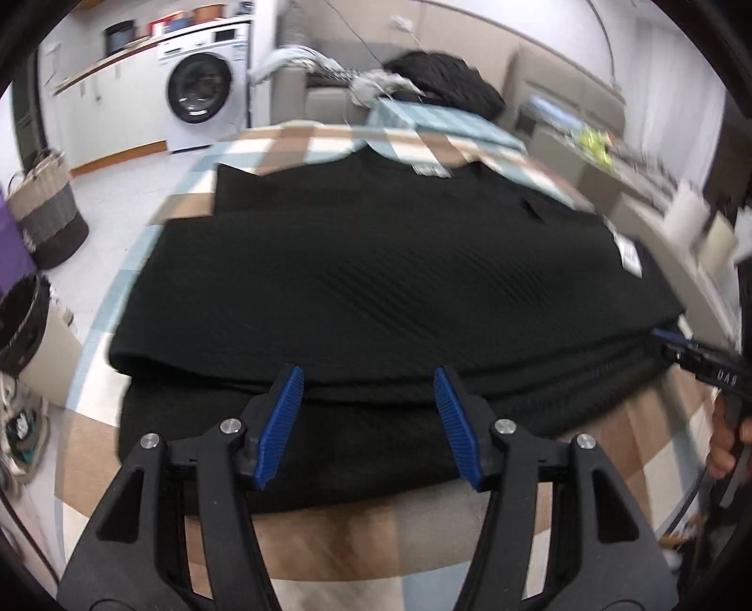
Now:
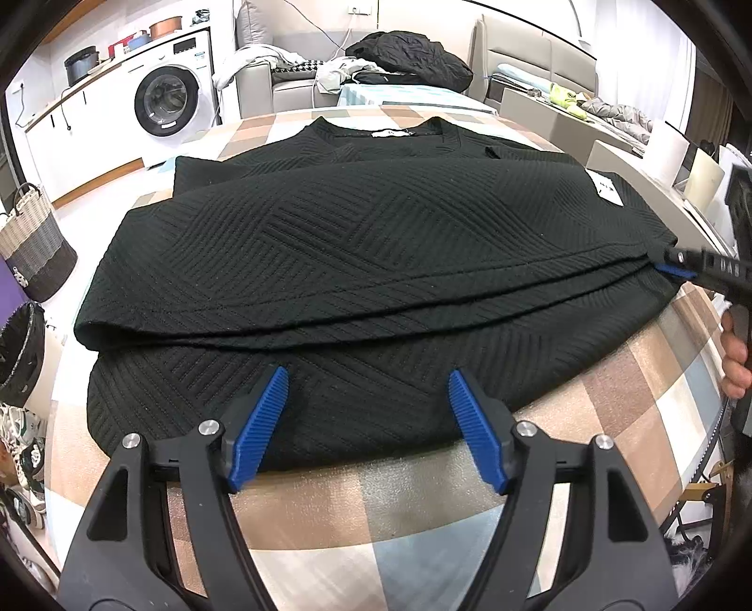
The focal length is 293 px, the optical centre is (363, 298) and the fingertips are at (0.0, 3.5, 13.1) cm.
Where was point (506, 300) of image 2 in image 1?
[532, 373]
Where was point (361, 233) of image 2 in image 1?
[406, 292]
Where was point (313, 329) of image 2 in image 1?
[366, 387]
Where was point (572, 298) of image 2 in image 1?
[587, 368]
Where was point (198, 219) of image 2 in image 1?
[242, 249]
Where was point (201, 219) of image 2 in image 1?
[245, 249]
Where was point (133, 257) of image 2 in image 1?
[173, 279]
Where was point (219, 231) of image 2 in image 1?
[264, 268]
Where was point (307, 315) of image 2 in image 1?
[358, 372]
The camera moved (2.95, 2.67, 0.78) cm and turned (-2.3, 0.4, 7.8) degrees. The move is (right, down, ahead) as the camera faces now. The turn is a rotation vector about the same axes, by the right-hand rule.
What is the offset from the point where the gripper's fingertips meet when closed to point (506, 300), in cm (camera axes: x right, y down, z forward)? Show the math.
In image 1: (532, 373)
Lens distortion: too large to triangulate
Estimated depth ≈ 16.2 cm
Right of the camera ≈ 8.7 cm
Down from the camera ≈ 0.1 cm
Offset = (right, down, depth) − fingertips = (8.7, 0.1, 16.2) − (0.0, 3.5, 13.1) = (8.7, -3.4, 3.1) cm
Is that point where the fingertips would close? no
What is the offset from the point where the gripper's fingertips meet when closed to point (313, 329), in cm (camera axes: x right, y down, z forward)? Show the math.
In image 1: (366, 387)
Lens distortion: small
With the camera's turn undone = (366, 387) rotated by (2.3, -0.4, -7.8) degrees = (375, 373)
Parallax in x = 375 − 313 = 62 px
Pixels from centre = 375 − 363 = 12 px
Depth = (focal length × move right − pixels from centre × move ahead) / parallax = (293 × 2.95 − 12 × 0.78) / 62 = (864.35 − 9.36) / 62 = 854.99 / 62 = 13.8 cm
Right of the camera = (x − centre x) × depth / focal length = (313 − 363) × 13.8 / 293 = -2.4 cm
Down from the camera = (y − centre y) × depth / focal length = (329 − 298) × 13.8 / 293 = 1.5 cm
Offset = (right, down, depth) − fingertips = (-2.4, 1.5, 13.8) − (0.0, 3.5, 13.1) = (-2.4, -2.0, 0.7) cm
Is that point where the fingertips would close? maybe
